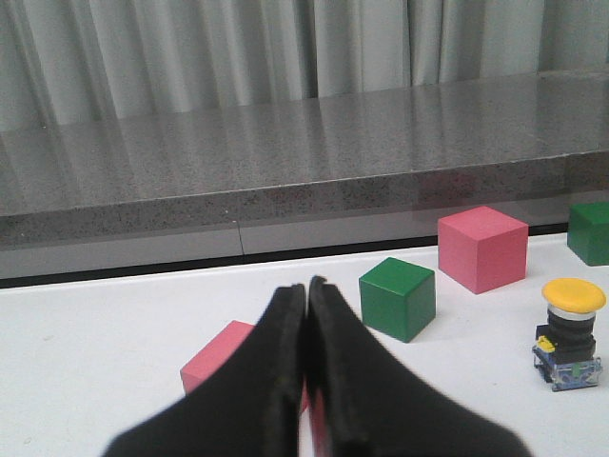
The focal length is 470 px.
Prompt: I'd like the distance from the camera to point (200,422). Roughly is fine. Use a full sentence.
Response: Looking through the camera, point (200,422) is about 6 cm away.

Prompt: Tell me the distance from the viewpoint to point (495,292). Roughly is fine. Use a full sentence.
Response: The distance from the camera to point (495,292) is 46 cm.

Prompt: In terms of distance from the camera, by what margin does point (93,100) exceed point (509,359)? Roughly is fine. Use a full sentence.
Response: Behind point (509,359), at a greater camera distance, sits point (93,100), by 77 cm.

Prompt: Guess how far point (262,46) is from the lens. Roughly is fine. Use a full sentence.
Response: Point (262,46) is at a depth of 111 cm.

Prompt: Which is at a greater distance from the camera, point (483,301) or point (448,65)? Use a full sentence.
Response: Of point (483,301) and point (448,65), the camera is farther from point (448,65).

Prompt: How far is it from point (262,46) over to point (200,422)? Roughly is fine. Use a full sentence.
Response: Taking depth into account, point (262,46) and point (200,422) are 113 cm apart.

